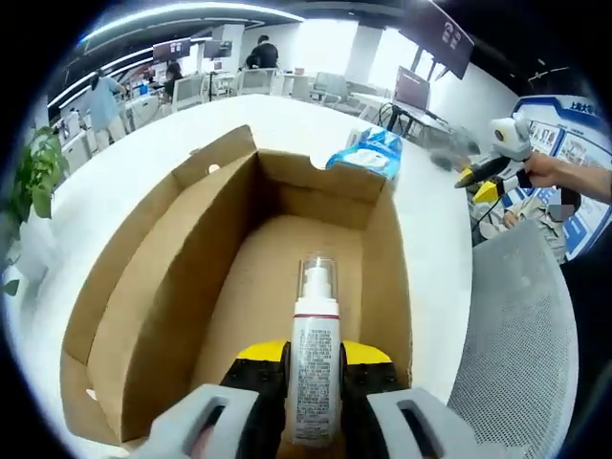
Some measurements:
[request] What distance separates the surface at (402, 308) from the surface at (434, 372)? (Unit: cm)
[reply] The distance is about 13.4 centimeters.
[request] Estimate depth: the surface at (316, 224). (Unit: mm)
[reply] It's 267 millimeters away.
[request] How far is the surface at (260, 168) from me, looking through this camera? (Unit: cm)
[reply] Depth: 21.5 centimeters.
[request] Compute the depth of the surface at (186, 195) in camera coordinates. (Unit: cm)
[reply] Looks like 21.4 centimeters.
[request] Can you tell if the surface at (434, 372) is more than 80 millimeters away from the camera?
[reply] Yes
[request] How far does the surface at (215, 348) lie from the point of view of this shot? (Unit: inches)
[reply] That's 6.0 inches.
